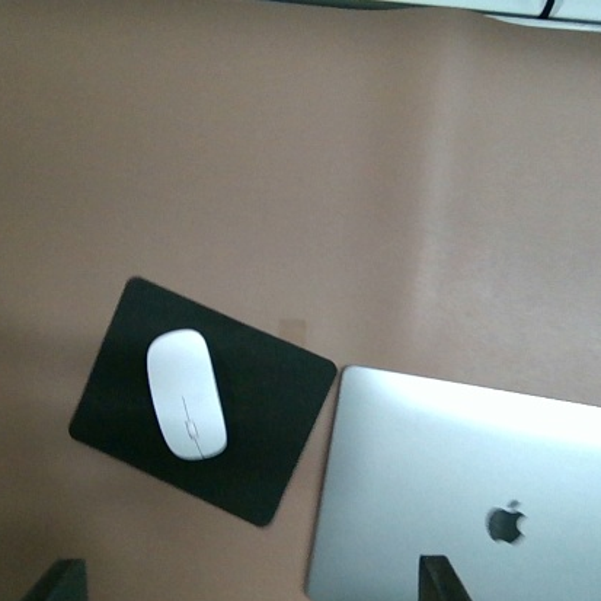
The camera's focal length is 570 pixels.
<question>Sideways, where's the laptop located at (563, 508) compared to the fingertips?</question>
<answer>9.3 in right</answer>
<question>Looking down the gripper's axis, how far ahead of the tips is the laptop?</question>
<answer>about 11.5 in</answer>
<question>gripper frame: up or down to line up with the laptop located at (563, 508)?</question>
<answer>down</answer>
